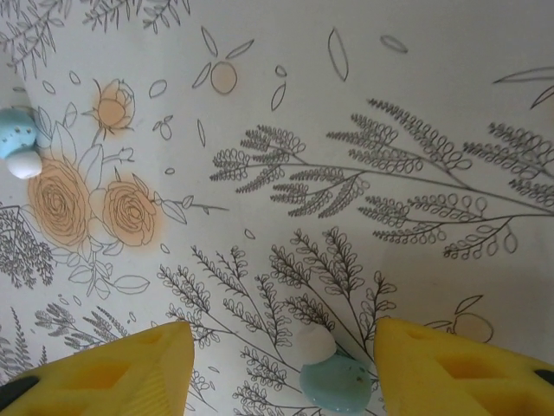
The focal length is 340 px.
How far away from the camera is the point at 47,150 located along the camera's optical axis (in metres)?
0.14

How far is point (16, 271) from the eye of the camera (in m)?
0.17

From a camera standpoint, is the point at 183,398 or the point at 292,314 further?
the point at 292,314

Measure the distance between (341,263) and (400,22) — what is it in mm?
65

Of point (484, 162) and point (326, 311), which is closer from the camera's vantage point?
point (484, 162)

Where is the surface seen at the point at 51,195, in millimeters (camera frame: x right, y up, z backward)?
(-100, 5, -147)

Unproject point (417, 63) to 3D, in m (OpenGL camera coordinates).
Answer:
(0.033, 0.035, -0.081)

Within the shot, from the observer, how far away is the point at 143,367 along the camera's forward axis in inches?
2.60

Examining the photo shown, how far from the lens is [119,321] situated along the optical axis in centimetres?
14.8

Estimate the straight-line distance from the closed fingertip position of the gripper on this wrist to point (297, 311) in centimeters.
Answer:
1.8

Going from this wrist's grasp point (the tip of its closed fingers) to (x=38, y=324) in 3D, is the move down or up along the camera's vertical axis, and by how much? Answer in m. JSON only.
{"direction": "down", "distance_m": 0.026}

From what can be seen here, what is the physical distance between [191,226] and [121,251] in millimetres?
39

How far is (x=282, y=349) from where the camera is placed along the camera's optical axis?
0.12 meters

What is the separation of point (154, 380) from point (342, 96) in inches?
3.13

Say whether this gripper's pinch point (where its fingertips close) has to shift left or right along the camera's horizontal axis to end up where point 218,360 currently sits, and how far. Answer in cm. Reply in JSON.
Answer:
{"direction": "left", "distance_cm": 2.5}

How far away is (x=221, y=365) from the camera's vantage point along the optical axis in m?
0.13

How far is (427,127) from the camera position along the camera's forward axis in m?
0.08

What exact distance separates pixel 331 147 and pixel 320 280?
0.04 metres

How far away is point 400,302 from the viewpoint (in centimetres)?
9.6

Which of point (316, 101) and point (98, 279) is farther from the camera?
point (98, 279)

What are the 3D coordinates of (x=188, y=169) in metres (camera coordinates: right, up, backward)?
(-0.031, 0.013, -0.114)

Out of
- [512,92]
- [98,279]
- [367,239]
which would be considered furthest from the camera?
[98,279]

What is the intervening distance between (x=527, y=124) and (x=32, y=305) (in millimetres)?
220

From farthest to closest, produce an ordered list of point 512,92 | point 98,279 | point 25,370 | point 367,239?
point 25,370 > point 98,279 > point 367,239 > point 512,92

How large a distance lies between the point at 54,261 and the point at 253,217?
4.38 inches

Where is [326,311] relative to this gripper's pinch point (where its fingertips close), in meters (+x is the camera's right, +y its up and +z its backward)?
(0.014, 0.003, -0.013)

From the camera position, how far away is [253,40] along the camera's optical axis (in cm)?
9.5
